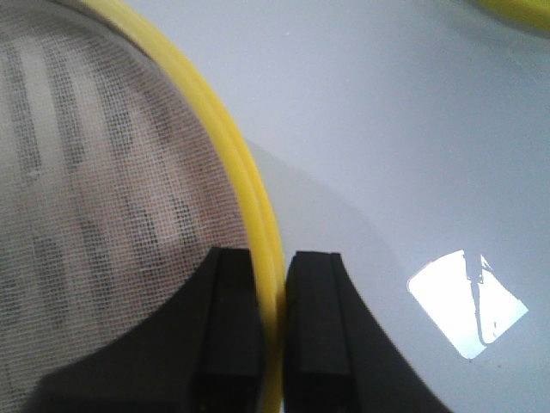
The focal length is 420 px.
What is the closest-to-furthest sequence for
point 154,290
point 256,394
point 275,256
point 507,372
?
point 256,394, point 275,256, point 154,290, point 507,372

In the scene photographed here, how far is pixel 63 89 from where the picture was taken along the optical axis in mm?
161

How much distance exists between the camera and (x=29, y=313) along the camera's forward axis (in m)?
0.15

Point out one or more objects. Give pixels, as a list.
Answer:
- pale mesh liner (95, 171)

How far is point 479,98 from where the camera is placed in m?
0.25

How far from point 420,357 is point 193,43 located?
219 mm

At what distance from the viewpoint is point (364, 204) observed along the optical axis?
239 millimetres

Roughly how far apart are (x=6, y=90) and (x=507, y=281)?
0.838ft

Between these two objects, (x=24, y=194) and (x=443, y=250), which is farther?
(x=443, y=250)

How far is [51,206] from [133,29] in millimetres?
77

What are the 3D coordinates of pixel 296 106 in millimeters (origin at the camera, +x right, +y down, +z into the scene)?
(12, -48, 248)

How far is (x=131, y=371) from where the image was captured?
6.7 cm

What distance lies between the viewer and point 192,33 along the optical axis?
0.26 metres

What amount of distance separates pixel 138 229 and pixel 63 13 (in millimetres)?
83

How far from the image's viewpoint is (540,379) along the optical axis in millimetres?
224

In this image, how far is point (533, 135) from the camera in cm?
24.5

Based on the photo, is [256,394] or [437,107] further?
[437,107]

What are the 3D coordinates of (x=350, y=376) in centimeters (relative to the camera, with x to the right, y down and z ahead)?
(1.3, 3.2, 7.3)
